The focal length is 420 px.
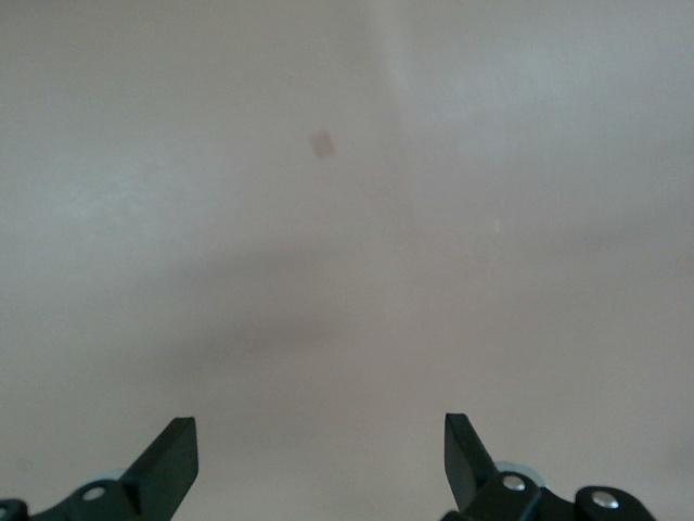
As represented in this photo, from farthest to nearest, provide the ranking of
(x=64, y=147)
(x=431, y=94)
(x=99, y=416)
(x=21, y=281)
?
1. (x=99, y=416)
2. (x=21, y=281)
3. (x=64, y=147)
4. (x=431, y=94)

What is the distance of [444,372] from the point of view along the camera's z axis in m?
0.592

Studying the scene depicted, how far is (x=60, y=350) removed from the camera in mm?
614

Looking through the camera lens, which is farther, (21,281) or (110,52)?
(21,281)

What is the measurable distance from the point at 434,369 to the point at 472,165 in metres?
0.282

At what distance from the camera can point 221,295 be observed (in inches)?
22.98

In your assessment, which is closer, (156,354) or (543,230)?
(543,230)

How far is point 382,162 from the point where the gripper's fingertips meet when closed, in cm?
41.9

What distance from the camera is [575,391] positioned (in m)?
0.588

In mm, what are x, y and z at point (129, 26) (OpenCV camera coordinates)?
(-272, -294, 513)

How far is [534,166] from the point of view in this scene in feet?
1.721

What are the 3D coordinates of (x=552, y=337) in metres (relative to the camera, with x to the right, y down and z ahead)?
(0.277, 0.098, 0.572)

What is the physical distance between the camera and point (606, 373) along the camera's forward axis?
0.580m

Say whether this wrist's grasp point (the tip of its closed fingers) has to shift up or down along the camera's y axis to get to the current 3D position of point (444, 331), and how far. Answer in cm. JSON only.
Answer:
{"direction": "down", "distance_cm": 2.9}

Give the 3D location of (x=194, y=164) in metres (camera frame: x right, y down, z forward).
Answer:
(-0.203, -0.131, 0.545)

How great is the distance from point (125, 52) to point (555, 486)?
2.769 ft

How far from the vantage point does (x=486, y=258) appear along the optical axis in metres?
0.553

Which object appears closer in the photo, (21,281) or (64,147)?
(64,147)

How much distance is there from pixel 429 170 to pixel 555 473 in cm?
48.2

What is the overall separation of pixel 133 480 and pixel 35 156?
602 millimetres

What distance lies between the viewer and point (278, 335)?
593 mm

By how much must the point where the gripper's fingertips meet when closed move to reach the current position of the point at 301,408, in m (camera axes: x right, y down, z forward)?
(-0.061, 0.148, 0.452)

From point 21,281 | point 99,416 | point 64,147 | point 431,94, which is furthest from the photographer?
point 99,416

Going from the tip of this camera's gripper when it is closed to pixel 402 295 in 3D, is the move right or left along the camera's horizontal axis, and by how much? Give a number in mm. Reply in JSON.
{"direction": "right", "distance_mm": 81}

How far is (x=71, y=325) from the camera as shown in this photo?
0.605 metres

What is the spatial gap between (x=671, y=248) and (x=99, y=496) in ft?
2.134

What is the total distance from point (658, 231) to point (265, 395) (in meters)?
0.576
